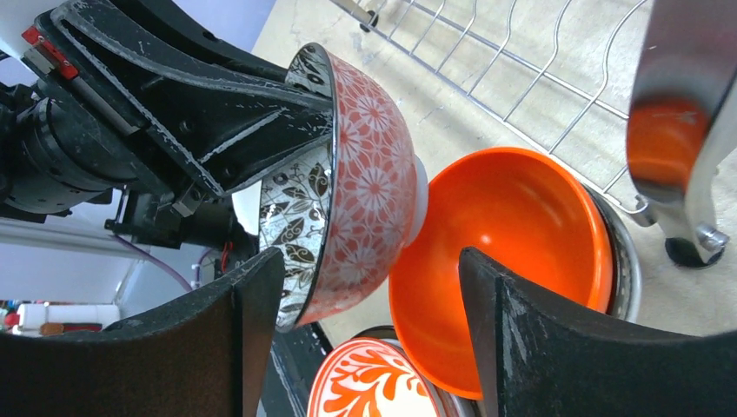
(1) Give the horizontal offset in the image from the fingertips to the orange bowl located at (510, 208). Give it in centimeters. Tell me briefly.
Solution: Close to 7 cm to the right.
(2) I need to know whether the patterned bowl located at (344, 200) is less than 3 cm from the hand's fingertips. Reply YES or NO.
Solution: NO
